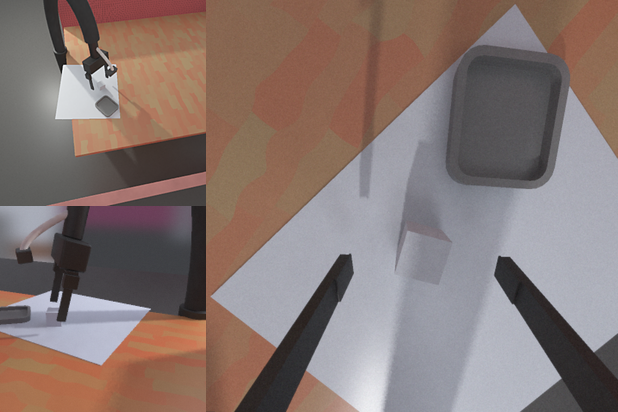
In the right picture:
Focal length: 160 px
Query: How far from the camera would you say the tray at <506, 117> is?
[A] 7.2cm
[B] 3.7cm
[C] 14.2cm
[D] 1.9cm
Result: C
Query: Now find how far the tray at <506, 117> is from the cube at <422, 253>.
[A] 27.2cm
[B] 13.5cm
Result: B
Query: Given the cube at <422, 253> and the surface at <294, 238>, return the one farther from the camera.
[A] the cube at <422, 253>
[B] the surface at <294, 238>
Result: B
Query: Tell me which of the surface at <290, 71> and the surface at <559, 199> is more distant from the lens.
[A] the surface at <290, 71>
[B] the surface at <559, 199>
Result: B
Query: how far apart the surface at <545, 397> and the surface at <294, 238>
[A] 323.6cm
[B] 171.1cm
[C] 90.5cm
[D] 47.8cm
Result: B
